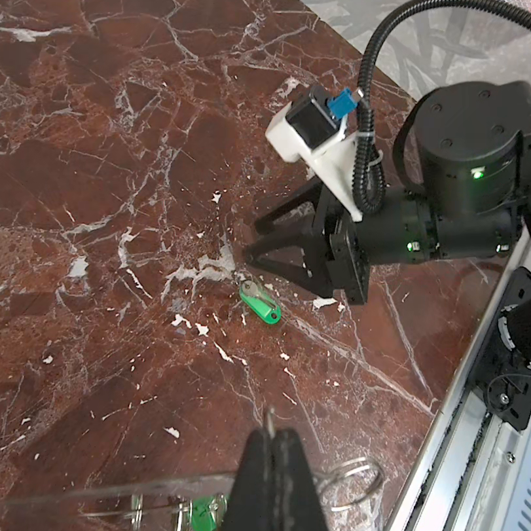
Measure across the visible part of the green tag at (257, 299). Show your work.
Physical size ≈ 5.3 cm
Edge pixels: (240, 282), (279, 321)
Apparent size = √((279 − 240)² + (321 − 282)²) = 55 px
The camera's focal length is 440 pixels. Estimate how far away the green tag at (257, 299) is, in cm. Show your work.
Distance from the camera = focal length × physical size ÷ apparent size = 440 × 5.3 ÷ 55 = 42.4 cm
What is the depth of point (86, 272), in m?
0.401
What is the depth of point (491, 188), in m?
0.261
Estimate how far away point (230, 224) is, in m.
0.479
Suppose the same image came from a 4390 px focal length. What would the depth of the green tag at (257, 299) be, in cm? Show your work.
Distance from the camera = focal length × physical size ÷ apparent size = 4390 × 5.3 ÷ 55 = 423.0 cm
